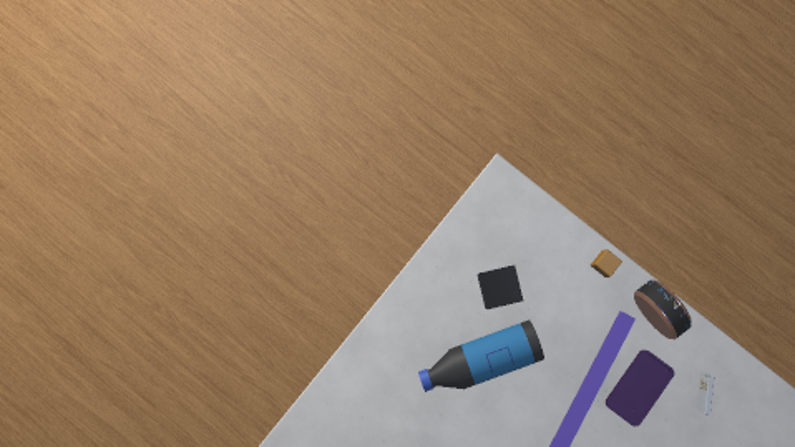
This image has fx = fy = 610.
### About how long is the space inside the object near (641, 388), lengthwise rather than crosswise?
3.7 inches

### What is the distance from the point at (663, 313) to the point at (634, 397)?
5.9 inches

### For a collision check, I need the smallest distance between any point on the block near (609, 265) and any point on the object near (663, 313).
1.6 inches

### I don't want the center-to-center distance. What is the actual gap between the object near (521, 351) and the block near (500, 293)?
1.1 inches

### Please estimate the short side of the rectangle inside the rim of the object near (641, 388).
1.9 inches

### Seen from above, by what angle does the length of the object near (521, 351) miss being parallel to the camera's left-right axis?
19°

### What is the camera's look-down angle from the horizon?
82°

